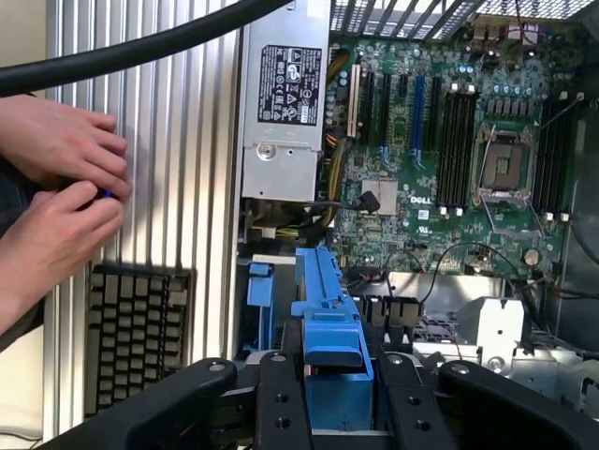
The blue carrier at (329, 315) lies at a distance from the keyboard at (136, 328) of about four hundred fifteen millimetres.
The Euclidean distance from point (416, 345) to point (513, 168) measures two hundred fifty-seven millimetres.
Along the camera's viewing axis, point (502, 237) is four hundred seventy-five millimetres out.
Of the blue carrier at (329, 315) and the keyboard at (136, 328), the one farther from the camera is the keyboard.
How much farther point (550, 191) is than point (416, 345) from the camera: sixty-two millimetres.
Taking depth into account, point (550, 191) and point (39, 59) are six hundred eighty-one millimetres apart.
